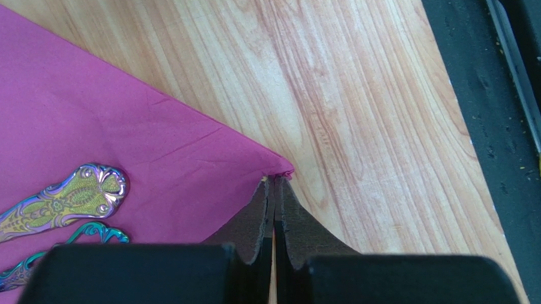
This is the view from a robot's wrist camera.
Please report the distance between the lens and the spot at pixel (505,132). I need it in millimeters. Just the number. 163
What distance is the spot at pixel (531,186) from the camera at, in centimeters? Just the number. 16.6
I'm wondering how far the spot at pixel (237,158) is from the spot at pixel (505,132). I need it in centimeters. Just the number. 13.6
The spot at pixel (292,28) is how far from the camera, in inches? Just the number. 5.8
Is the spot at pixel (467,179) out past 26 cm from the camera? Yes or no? no
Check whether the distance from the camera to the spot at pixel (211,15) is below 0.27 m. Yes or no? yes
